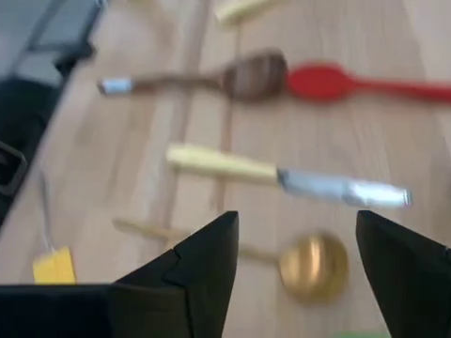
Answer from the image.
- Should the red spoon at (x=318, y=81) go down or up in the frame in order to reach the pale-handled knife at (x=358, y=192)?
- Down.
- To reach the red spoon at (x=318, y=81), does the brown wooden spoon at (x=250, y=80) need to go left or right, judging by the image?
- Right.
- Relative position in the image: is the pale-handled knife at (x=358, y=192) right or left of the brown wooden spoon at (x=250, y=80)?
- Right.
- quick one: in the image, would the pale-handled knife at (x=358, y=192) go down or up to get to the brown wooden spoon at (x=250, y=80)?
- Up.
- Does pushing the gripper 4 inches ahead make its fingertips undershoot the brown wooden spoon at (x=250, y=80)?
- Yes.
